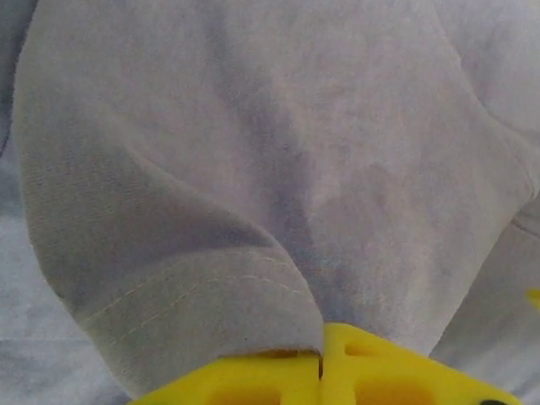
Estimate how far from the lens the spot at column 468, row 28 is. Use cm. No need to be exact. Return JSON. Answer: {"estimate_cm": 20}
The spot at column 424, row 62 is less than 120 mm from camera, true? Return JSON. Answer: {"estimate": false}
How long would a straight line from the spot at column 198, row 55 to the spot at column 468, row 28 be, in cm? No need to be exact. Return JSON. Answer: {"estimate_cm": 12}
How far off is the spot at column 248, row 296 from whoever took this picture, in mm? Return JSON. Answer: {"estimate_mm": 88}
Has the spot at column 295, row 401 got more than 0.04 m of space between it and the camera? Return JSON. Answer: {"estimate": true}
